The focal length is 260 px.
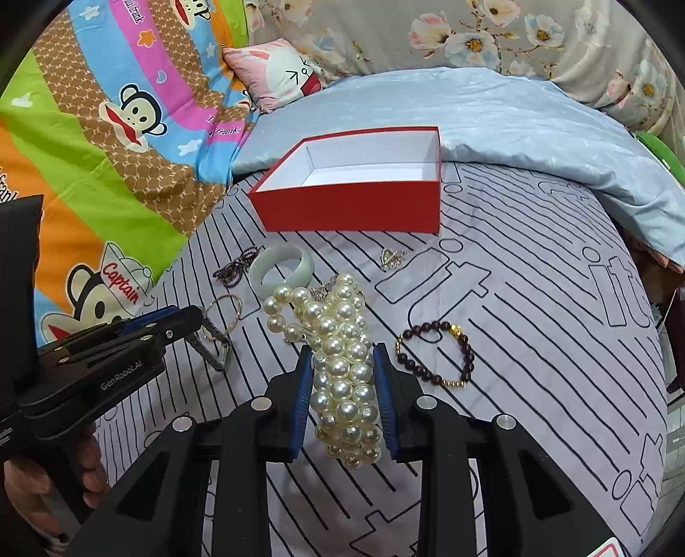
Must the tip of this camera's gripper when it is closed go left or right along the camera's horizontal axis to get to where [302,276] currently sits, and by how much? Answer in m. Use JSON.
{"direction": "left", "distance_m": 0.042}

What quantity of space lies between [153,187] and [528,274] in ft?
2.066

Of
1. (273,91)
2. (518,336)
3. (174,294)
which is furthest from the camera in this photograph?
(273,91)

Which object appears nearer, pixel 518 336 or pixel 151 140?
pixel 518 336

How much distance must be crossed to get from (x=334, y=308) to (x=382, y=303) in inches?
4.68

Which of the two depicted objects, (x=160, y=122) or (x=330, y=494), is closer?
(x=330, y=494)

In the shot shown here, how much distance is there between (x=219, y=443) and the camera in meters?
0.062

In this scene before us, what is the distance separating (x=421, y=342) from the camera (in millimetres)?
204

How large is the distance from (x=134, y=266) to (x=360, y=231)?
1.235 feet

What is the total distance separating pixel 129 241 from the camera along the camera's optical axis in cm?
34.1

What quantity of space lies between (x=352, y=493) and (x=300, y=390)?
12.0 cm

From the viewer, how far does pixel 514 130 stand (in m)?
0.358

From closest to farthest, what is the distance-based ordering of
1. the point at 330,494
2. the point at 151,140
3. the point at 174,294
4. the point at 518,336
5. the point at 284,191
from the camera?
the point at 330,494, the point at 518,336, the point at 284,191, the point at 174,294, the point at 151,140

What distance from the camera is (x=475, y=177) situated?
1.074 ft

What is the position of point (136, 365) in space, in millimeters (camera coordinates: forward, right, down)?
(89, -94, 35)

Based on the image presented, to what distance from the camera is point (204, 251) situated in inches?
14.30

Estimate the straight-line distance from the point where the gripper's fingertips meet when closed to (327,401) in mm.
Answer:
27

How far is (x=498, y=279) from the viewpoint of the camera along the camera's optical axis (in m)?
0.218

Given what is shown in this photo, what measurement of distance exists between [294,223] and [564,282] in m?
0.317

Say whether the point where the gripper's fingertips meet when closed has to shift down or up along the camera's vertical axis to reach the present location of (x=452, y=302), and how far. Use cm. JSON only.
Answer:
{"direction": "up", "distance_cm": 2.4}

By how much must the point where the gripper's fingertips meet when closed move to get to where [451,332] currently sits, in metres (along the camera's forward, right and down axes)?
(0.071, 0.086, -0.001)

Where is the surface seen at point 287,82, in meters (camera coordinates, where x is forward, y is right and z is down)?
(0.773, -0.216, -0.785)

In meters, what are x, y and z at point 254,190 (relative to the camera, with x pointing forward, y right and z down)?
(0.314, -0.116, -0.126)

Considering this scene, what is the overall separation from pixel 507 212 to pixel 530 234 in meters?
0.044

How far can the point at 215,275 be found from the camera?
12.08 inches

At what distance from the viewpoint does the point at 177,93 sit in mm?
473

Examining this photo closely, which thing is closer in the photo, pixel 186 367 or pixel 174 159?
pixel 186 367
